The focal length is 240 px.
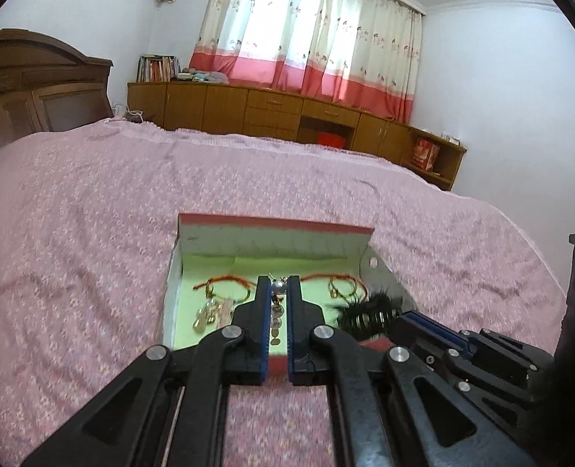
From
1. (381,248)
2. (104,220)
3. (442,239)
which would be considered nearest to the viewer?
(104,220)

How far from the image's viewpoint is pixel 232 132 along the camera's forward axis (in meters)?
2.012

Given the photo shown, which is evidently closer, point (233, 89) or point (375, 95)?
point (233, 89)

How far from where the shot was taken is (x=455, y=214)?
1.858ft

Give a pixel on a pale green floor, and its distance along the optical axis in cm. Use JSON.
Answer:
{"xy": [217, 265], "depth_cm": 31.3}

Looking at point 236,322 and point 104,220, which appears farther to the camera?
point 104,220

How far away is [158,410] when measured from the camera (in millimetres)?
46

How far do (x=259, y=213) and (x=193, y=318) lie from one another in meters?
0.251

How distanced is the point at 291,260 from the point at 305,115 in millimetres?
2071

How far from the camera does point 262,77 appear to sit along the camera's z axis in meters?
2.120

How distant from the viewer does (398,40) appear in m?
2.001

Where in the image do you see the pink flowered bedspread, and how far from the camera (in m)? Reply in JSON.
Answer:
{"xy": [83, 250], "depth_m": 0.264}

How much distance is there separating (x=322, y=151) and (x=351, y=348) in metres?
1.225

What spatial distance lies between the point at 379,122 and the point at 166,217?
2340mm

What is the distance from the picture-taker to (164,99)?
171.0 centimetres

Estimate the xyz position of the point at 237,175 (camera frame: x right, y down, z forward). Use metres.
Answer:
(-0.117, -0.135, 0.548)

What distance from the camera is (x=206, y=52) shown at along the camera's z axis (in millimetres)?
1835

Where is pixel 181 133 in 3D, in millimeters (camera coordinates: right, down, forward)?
(-533, -502, 1071)

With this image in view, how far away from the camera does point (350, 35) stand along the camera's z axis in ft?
6.428
